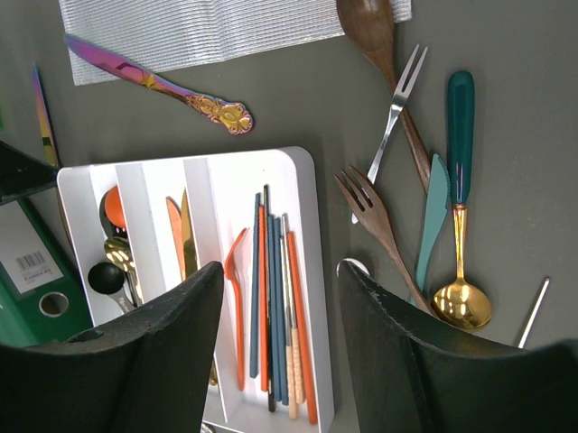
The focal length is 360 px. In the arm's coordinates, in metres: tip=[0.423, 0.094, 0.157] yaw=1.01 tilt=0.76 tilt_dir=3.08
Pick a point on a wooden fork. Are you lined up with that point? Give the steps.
Wooden fork: at (368, 207)
Where the gripper would land if lowered straight down: (355, 211)
Gap right in the image ~ 0.010 m
Gap up in the image ~ 0.005 m
Image right, in the arm's axes = (cos(yaw), sin(yaw)) = (cos(1.01), sin(1.01)) = (0.532, 0.847)
Image up, in the arm's axes = (-sin(yaw), cos(yaw)) = (-0.847, 0.532)
Move = gap right * image right + gap up * image up = 0.010 * (0.532, 0.847) + 0.005 * (-0.847, 0.532) = (0.001, 0.011) m
Target = tip + move = (0.423, 0.094) + (0.001, 0.011) = (0.424, 0.105) m
Distance to move = sqrt(0.001**2 + 0.011**2) = 0.011 m
Lined up (within 0.02 m)? 0.011 < 0.02, so yes
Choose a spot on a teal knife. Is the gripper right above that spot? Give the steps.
Teal knife: at (438, 189)
Where the gripper would land if lowered straight down: (355, 211)
Gap right in the image ~ 0.056 m
Gap up in the image ~ 0.021 m
Image right, in the arm's axes = (cos(yaw), sin(yaw)) = (cos(1.01), sin(1.01)) = (0.532, 0.847)
Image up, in the arm's axes = (-sin(yaw), cos(yaw)) = (-0.847, 0.532)
Move = gap right * image right + gap up * image up = 0.056 * (0.532, 0.847) + 0.021 * (-0.847, 0.532) = (0.012, 0.059) m
Target = tip + move = (0.423, 0.094) + (0.012, 0.059) = (0.435, 0.153) m
Distance to move = sqrt(0.012**2 + 0.059**2) = 0.060 m
Lined up (within 0.02 m)? 0.060 >= 0.02, so no
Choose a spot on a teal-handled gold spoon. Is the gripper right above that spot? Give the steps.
Teal-handled gold spoon: at (461, 304)
Where the gripper would land if lowered straight down: (355, 211)
Gap right in the image ~ 0.079 m
Gap up in the image ~ -0.060 m
Image right, in the arm's axes = (cos(yaw), sin(yaw)) = (cos(1.01), sin(1.01)) = (0.532, 0.847)
Image up, in the arm's axes = (-sin(yaw), cos(yaw)) = (-0.847, 0.532)
Move = gap right * image right + gap up * image up = 0.079 * (0.532, 0.847) + (-0.060) * (-0.847, 0.532) = (0.093, 0.035) m
Target = tip + move = (0.423, 0.094) + (0.093, 0.035) = (0.516, 0.129) m
Distance to move = sqrt(0.093**2 + 0.035**2) = 0.099 m
Lined up (within 0.02 m)? 0.099 >= 0.02, so no
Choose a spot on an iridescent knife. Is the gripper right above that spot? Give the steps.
Iridescent knife: at (231, 115)
Where the gripper would land if lowered straight down: (355, 211)
Gap right in the image ~ -0.108 m
Gap up in the image ~ 0.072 m
Image right, in the arm's axes = (cos(yaw), sin(yaw)) = (cos(1.01), sin(1.01)) = (0.532, 0.847)
Image up, in the arm's axes = (-sin(yaw), cos(yaw)) = (-0.847, 0.532)
Move = gap right * image right + gap up * image up = -0.108 * (0.532, 0.847) + 0.072 * (-0.847, 0.532) = (-0.118, -0.053) m
Target = tip + move = (0.423, 0.094) + (-0.118, -0.053) = (0.305, 0.041) m
Distance to move = sqrt((-0.118)**2 + (-0.053)**2) = 0.129 m
Lined up (within 0.02 m)? 0.129 >= 0.02, so no
